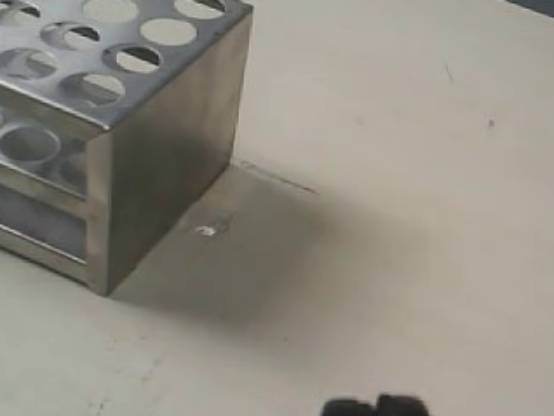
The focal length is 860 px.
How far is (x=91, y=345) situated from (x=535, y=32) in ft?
1.358

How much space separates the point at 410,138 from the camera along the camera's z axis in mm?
475

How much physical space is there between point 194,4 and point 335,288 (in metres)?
0.146

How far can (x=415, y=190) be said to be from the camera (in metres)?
0.439

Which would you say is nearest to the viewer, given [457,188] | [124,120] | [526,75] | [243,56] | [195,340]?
[124,120]

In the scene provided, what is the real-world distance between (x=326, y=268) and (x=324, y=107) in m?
0.132

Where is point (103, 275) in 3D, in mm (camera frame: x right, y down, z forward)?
(-68, 27, 349)

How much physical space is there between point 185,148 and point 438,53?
24.6cm

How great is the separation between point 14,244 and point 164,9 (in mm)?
114

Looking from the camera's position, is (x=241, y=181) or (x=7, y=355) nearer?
(x=7, y=355)

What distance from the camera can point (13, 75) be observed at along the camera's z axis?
317mm

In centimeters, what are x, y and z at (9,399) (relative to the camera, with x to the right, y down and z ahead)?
(-9.2, 6.7, 31.2)

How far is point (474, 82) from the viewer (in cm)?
53.5

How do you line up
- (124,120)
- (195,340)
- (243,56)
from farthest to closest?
(243,56) > (195,340) > (124,120)

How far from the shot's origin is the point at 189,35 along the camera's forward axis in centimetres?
36.2

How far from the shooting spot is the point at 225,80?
0.387m

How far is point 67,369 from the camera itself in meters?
0.324

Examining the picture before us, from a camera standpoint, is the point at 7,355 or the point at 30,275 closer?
the point at 7,355

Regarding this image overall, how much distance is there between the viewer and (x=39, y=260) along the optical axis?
1.191ft

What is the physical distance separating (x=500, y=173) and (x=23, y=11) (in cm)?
25.2

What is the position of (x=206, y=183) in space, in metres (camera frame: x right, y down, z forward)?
(-0.033, -0.011, 0.412)

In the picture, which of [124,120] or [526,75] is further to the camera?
[526,75]

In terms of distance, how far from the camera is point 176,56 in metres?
0.342
